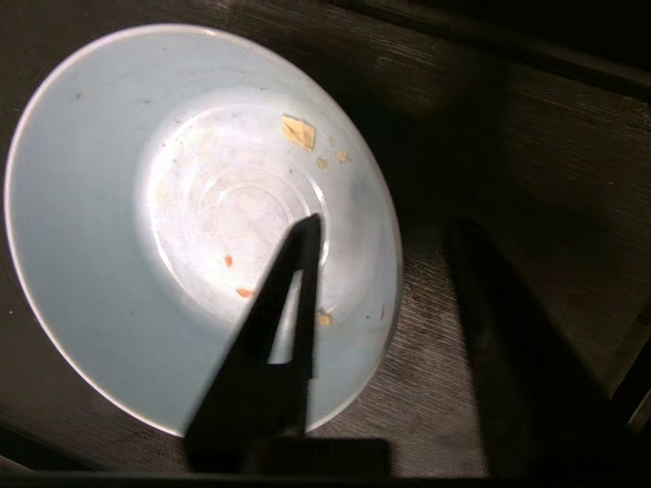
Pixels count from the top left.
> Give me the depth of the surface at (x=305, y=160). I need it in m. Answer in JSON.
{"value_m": 0.159}
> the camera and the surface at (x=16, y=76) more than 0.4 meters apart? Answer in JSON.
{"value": false}
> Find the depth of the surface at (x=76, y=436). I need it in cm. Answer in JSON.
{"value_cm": 23.4}
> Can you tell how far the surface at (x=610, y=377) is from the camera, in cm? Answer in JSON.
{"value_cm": 15.3}
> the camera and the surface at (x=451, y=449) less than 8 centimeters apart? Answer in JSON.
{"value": false}
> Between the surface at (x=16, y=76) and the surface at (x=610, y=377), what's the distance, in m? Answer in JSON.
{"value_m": 0.265}
